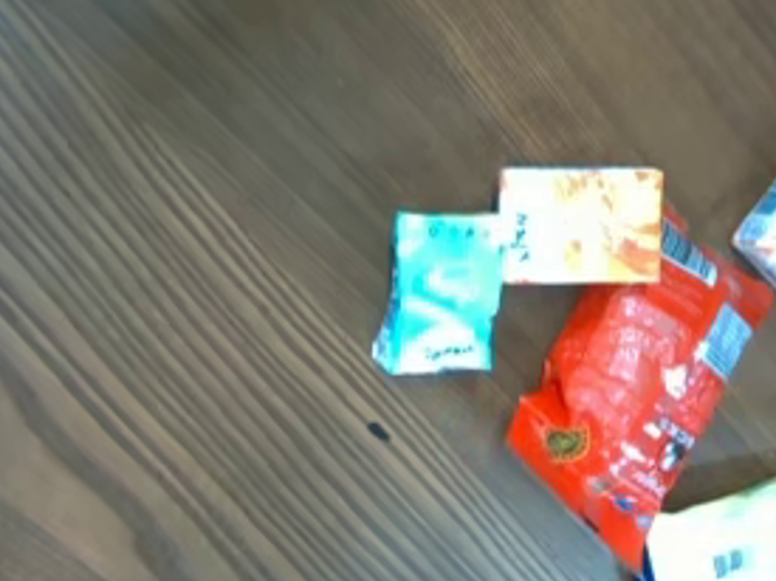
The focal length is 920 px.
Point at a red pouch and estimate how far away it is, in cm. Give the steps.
Location: (613, 418)
Edges: (568, 507), (698, 250)
Span in pixels = √((698 − 568)² + (507 − 250)²) = 288 px
True span ≈ 13.8 cm
Depth = focal length × true span ÷ span in pixels = 920 × 13.8 ÷ 288 = 44.1 cm
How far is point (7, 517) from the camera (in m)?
0.383
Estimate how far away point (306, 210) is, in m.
0.409
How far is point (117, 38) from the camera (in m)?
0.374
